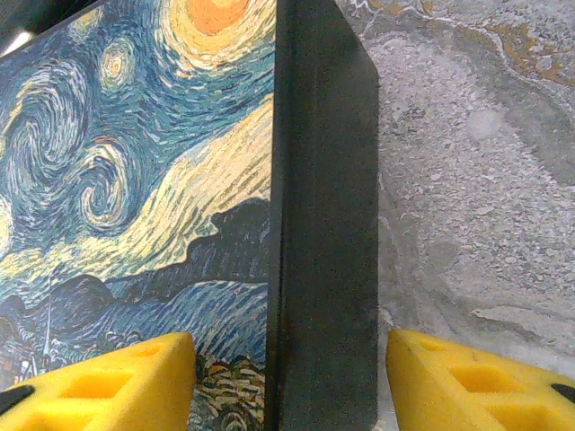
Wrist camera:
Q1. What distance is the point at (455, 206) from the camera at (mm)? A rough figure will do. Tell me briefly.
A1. From the lens, the point at (455, 206) is about 141 millimeters away.

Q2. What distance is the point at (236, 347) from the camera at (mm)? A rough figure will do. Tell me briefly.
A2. From the lens, the point at (236, 347) is about 83 millimeters away.

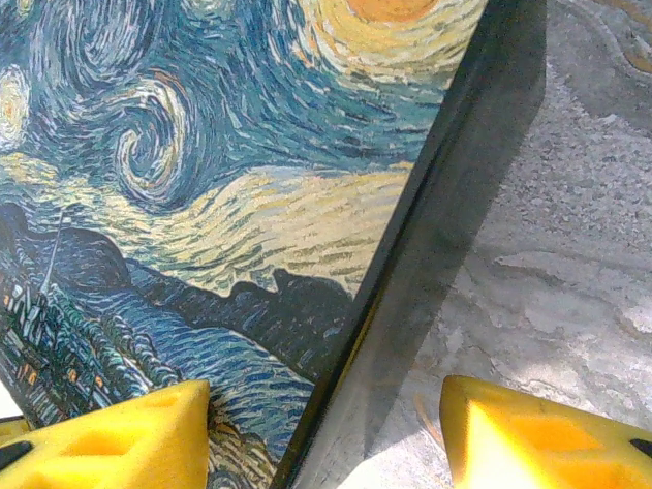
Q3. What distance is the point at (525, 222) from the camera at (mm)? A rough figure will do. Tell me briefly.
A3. From the lens, the point at (525, 222) is about 139 millimeters away.

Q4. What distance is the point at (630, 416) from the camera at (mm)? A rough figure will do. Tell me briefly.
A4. From the lens, the point at (630, 416) is about 122 millimeters away.

